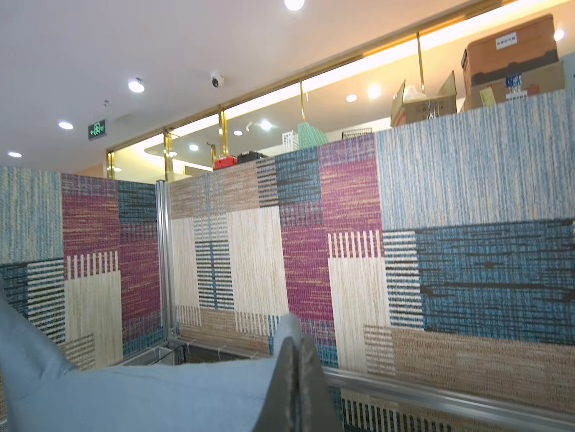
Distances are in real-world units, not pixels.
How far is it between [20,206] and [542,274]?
3.820 feet

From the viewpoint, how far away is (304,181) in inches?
25.85

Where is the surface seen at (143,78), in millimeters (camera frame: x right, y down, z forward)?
(-1288, -1154, 2210)

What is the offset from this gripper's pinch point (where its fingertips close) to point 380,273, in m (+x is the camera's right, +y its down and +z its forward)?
(0.221, 0.078, 0.482)

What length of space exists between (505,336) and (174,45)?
237.2 cm

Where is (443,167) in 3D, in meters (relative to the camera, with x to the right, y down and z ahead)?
(0.336, -0.097, 0.506)

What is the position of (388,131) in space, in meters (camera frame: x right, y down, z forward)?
(0.235, -0.183, 0.552)

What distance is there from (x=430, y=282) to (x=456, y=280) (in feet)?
0.162

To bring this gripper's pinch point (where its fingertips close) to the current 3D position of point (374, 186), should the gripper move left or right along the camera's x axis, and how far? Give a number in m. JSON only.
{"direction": "right", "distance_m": 0.206}

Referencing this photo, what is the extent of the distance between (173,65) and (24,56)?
3.455 ft

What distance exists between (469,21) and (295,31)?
1237 mm

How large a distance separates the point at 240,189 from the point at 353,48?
1844mm

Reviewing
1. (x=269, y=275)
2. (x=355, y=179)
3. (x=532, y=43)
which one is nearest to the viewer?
(x=355, y=179)

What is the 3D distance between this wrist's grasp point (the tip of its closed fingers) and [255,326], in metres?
0.726

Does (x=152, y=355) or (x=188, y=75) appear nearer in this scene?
(x=152, y=355)

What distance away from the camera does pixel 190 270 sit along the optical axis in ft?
2.928

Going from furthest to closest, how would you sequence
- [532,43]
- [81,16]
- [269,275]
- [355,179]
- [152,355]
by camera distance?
1. [81,16]
2. [532,43]
3. [152,355]
4. [269,275]
5. [355,179]

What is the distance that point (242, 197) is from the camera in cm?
76.3

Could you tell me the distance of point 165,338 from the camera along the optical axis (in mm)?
917

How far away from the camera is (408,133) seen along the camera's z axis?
535 mm

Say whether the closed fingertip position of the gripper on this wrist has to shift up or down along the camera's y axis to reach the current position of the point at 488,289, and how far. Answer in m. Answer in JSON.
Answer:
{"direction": "down", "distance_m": 0.090}

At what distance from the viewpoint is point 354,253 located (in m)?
0.603

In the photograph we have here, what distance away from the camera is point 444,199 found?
0.508 metres

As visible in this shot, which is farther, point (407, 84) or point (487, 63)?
point (407, 84)

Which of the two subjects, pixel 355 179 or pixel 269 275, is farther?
pixel 269 275

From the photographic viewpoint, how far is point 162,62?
203.2 centimetres

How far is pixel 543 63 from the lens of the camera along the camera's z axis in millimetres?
1133
